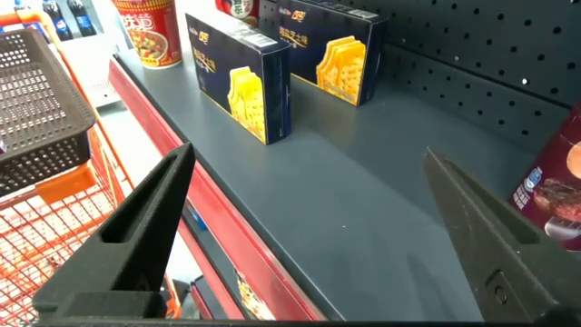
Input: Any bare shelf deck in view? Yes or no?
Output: yes
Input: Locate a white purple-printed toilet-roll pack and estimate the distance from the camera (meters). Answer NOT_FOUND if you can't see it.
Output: NOT_FOUND
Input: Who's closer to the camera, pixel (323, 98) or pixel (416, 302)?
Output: pixel (416, 302)
